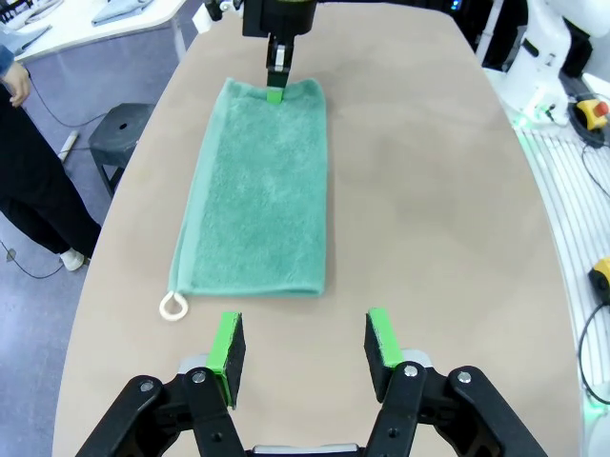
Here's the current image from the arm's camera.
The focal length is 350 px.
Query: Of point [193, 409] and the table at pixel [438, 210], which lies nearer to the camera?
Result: point [193, 409]
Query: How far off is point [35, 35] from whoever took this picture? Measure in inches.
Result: 31.5 inches
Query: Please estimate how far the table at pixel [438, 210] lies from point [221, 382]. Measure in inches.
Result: 14.5 inches
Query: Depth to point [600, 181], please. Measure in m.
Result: 0.621 meters
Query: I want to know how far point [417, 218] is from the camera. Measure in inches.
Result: 15.7 inches
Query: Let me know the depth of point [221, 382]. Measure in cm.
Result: 10.1 centimeters
